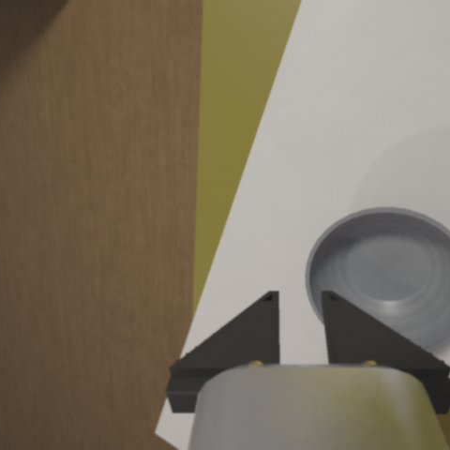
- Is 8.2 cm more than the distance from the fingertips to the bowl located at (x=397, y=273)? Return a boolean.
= false
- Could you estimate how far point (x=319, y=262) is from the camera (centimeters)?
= 24
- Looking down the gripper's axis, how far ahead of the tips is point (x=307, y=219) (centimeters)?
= 11
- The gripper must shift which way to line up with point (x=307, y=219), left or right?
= right
